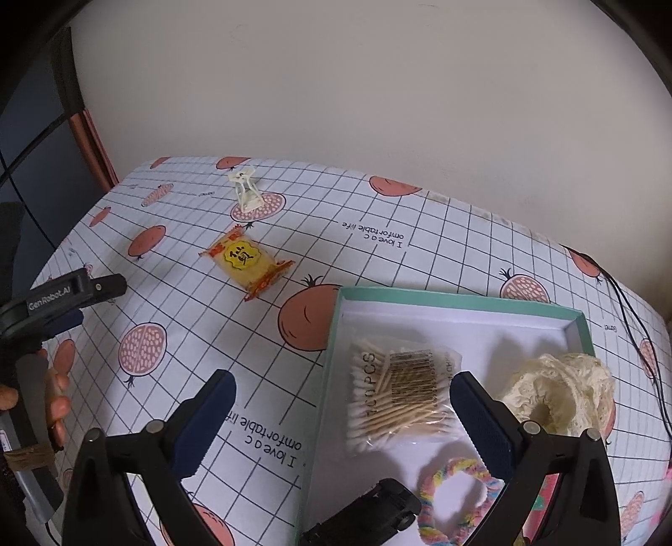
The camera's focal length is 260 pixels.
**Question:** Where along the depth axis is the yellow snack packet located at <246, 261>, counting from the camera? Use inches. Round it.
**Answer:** 8 inches.

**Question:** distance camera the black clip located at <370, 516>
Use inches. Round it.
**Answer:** 4 inches.

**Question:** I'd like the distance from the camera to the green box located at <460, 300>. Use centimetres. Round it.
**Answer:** 18 centimetres.

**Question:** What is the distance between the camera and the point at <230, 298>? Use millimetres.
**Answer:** 226 millimetres.

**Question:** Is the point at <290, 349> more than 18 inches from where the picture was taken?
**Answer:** No.

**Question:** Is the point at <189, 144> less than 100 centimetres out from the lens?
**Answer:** Yes.

